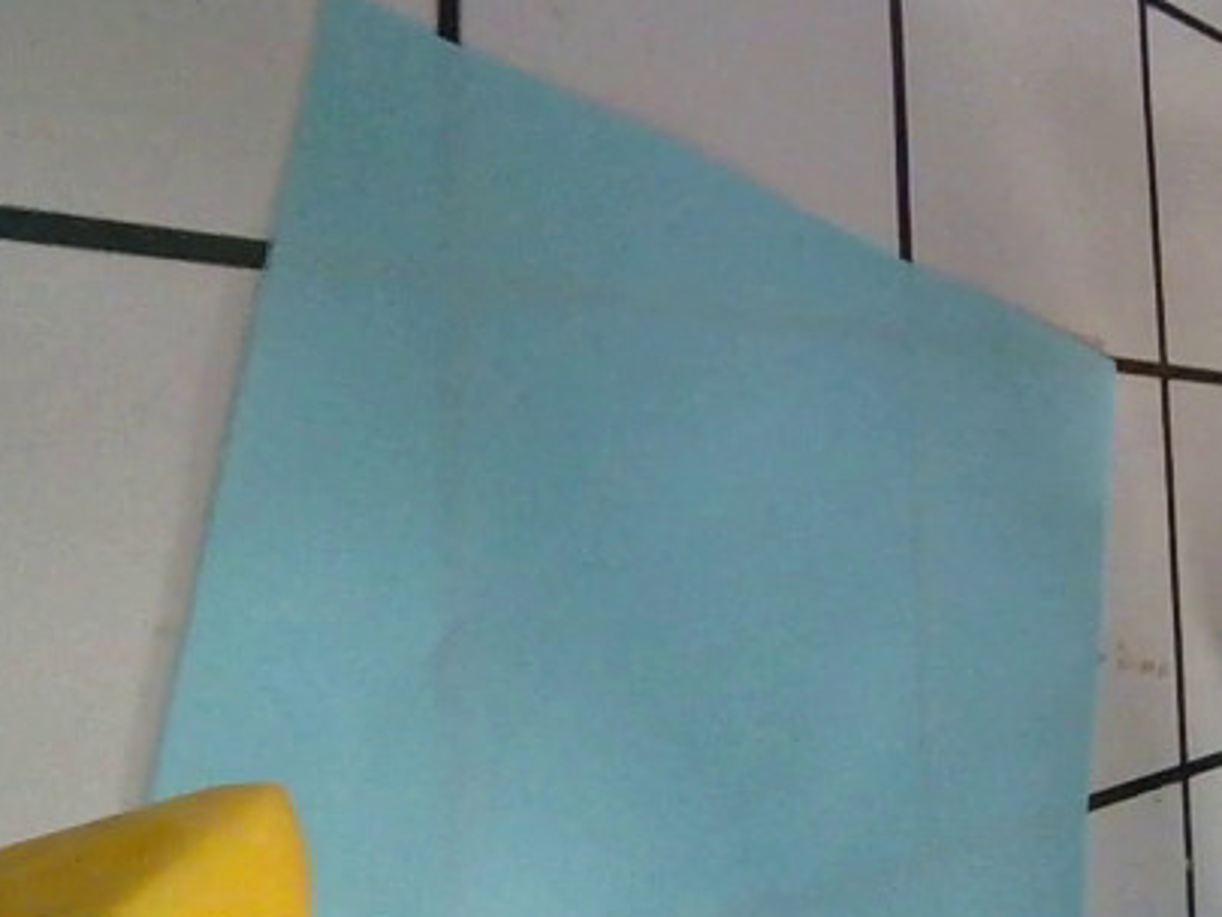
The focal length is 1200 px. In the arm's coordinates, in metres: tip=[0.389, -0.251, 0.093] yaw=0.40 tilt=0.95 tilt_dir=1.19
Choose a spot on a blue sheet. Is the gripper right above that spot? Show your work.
Blue sheet: at (644, 613)
Going straight down, the gripper lands at: (330, 749)
Offset right in the picture ≈ 0.049 m
Offset up in the picture ≈ 0.016 m
Picture right, in the arm's axes = (cos(yaw), sin(yaw)) = (cos(0.40), sin(0.40)) = (0.921, 0.389)
Picture up, in the arm's axes = (-sin(yaw), cos(yaw)) = (-0.389, 0.921)
Move = offset right × picture right + offset up × picture up = 0.049 × (0.921, 0.389) + 0.016 × (-0.389, 0.921) = (0.039, 0.034) m
New position = tip + move = (0.389, -0.251) + (0.039, 0.034) = (0.428, -0.217) m
Length of the move = √(0.039² + 0.034²) = 0.052 m
Lined up (within 0.02 m)? 0.052 ≥ 0.02, so no
